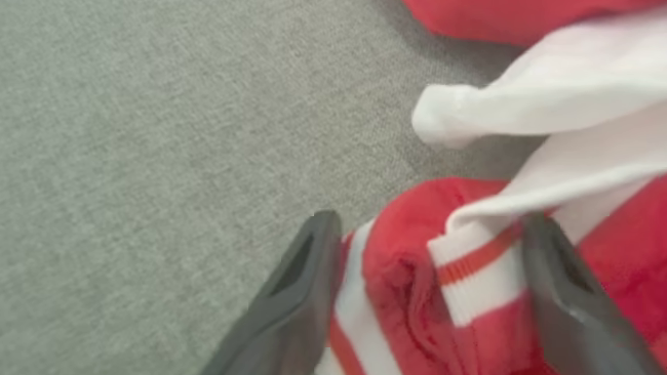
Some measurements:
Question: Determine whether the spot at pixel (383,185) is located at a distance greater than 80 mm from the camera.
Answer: yes

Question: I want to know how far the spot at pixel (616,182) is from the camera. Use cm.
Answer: 9 cm

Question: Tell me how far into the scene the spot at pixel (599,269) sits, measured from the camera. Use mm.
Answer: 92 mm

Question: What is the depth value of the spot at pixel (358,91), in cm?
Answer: 15 cm

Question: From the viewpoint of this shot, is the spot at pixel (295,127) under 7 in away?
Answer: yes

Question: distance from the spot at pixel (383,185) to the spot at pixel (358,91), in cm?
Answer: 4 cm

